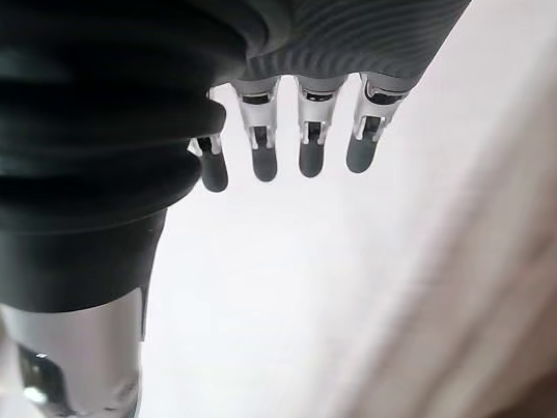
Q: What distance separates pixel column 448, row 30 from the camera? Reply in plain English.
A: Maybe 91 mm.
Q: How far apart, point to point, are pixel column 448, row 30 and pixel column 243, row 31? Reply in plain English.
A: Straight line: 59 mm.
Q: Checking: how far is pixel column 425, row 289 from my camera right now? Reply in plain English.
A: Looks like 357 mm.
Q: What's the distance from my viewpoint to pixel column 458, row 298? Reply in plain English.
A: About 391 mm.
